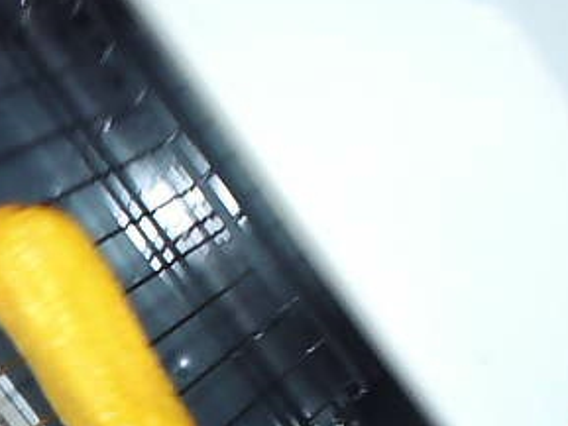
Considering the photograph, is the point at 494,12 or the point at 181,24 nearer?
the point at 181,24

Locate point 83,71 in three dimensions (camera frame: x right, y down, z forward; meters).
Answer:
(-0.103, -0.073, 0.476)

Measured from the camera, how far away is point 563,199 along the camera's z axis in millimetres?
361

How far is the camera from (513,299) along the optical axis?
0.302m

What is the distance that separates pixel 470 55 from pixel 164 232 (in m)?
0.197

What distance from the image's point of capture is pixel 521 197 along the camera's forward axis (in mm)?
340

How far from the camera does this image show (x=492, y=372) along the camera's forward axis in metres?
0.274

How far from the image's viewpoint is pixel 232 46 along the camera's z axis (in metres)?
0.269

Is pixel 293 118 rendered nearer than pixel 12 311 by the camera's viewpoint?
Yes

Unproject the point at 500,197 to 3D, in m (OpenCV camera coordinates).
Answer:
(0.081, -0.006, 0.329)

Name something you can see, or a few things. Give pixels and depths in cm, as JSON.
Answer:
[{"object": "oven", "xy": [472, 144], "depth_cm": 33.4}, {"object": "corn", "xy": [91, 373], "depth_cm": 29.9}]

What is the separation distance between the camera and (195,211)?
1.646 ft

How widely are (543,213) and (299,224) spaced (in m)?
0.131

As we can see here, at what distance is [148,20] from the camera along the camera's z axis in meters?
0.264

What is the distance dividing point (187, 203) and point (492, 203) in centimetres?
21.9

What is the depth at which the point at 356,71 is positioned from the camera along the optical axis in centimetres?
30.6

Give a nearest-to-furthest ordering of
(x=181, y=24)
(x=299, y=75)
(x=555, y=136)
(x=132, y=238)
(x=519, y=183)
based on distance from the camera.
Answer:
1. (x=181, y=24)
2. (x=299, y=75)
3. (x=519, y=183)
4. (x=555, y=136)
5. (x=132, y=238)

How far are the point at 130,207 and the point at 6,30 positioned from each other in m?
0.103
